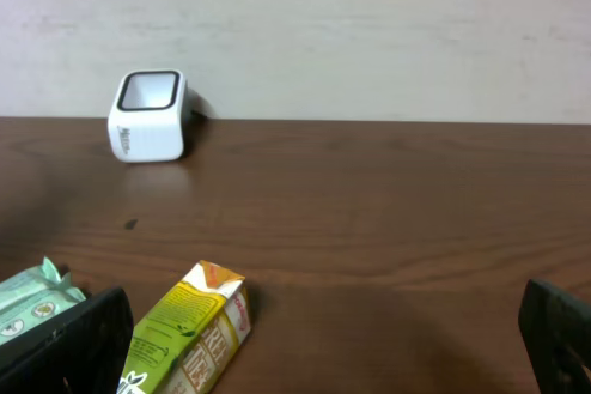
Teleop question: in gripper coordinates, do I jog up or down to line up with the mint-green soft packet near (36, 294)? down
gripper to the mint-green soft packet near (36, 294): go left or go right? left
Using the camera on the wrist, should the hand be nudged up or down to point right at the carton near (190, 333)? down
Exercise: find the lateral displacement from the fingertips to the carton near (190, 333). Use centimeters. 7.0 left
